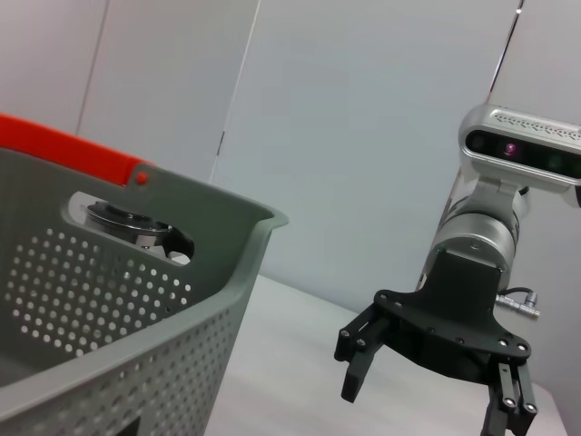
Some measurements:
Give me the range from the camera to the surface at [143, 117].
68.9 cm
How far is it from the surface at [39, 154] over to the surface at [570, 216]?
68.1 cm
Find the distance between the surface at [27, 176] and the camera.
41.8 cm
How much distance separates the camera from the surface at [250, 287]?
33.7 cm
Measured from the camera, is the surface at [570, 216] farther than the surface at [130, 315]? Reply YES or NO.
YES
